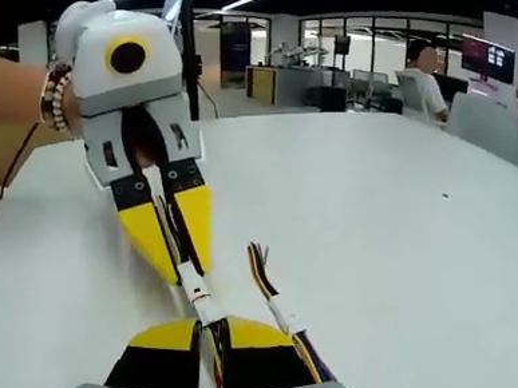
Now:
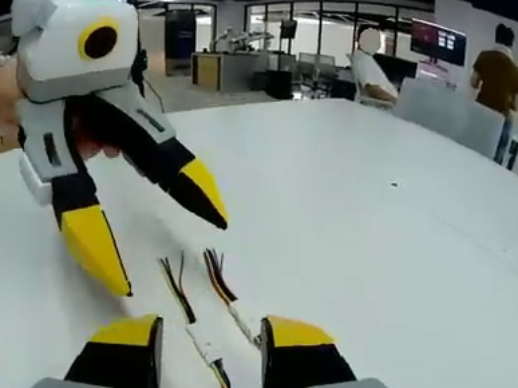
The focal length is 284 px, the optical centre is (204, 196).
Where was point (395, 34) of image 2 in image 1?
[446, 51]
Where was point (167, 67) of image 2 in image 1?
[223, 79]
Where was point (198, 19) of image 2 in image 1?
[253, 32]
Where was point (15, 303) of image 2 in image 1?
[45, 279]
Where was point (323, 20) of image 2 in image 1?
[376, 37]
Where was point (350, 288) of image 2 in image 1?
[396, 294]
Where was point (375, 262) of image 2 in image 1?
[423, 270]
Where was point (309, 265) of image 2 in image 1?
[357, 268]
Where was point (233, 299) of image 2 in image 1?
[274, 293]
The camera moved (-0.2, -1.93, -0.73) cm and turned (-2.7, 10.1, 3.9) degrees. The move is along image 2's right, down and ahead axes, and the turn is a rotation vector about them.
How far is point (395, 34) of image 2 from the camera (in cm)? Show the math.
Same point in image 1: (446, 51)
Lens distortion: too large to triangulate
Depth ≈ 362.4 cm
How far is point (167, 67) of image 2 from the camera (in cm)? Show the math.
Same point in image 1: (223, 79)
Lens distortion: too large to triangulate
Depth ≈ 544.4 cm
